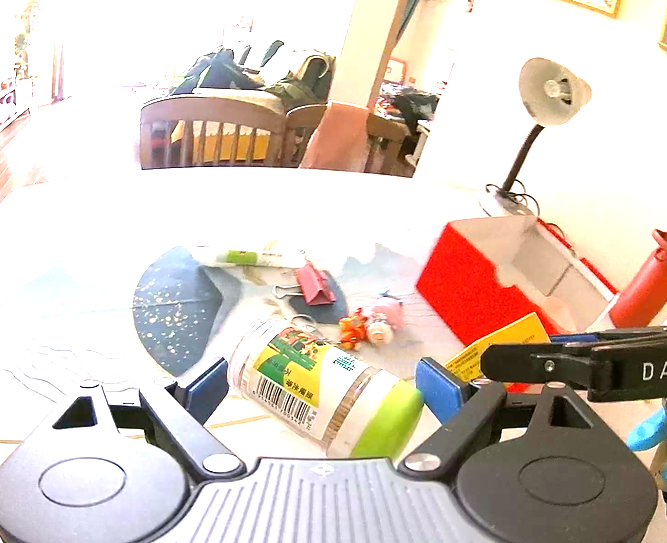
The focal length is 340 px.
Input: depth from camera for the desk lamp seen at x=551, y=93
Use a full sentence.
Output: The distance from the camera to the desk lamp seen at x=551, y=93 comes out to 49.6 cm.
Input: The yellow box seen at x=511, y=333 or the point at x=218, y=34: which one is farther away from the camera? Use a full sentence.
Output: Measured from the camera, the farther of the yellow box seen at x=511, y=333 and the point at x=218, y=34 is the point at x=218, y=34.
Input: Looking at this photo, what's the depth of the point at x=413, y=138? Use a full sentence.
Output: The range from the camera to the point at x=413, y=138 is 327.5 cm.
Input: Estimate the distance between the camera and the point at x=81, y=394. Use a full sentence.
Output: Looking through the camera, the point at x=81, y=394 is about 7.4 cm away.
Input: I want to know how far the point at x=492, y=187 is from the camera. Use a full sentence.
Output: The distance from the camera to the point at x=492, y=187 is 104.0 cm.
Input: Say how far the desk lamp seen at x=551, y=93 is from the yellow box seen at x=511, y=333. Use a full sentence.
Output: As the crow flies, the desk lamp seen at x=551, y=93 to the yellow box seen at x=511, y=333 is 57.8 cm.
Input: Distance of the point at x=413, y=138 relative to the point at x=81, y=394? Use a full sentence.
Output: The distance separating the point at x=81, y=394 and the point at x=413, y=138 is roughly 360.3 cm.
